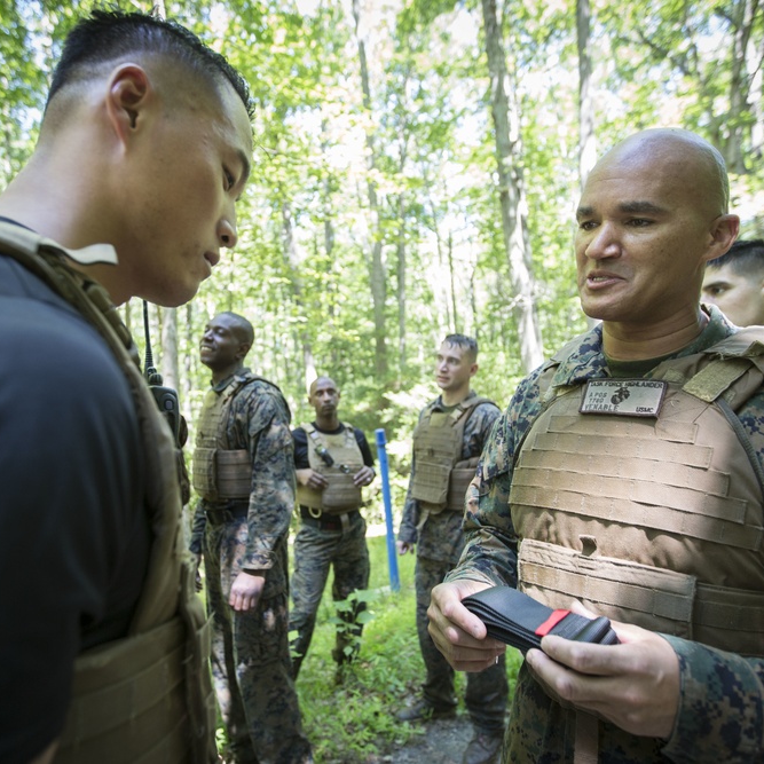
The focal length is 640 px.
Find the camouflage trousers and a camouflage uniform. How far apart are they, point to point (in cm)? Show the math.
Camouflage trousers: at (443, 675), depth ≈ 271.5 cm
Camouflage uniform: at (432, 570), depth ≈ 291.1 cm
Offset in the image plane ≈ 38.7 cm
Depth offset = 291.1 - 271.5 = 19.6 cm
Total distance = √(offset in the image plane² + depth offset²) = √(38.7² + 19.6²) = 43.4 cm
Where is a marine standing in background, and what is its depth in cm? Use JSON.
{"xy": [329, 524], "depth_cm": 315.8}
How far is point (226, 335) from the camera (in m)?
2.614
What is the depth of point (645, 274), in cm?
132.0
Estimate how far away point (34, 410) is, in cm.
77.3
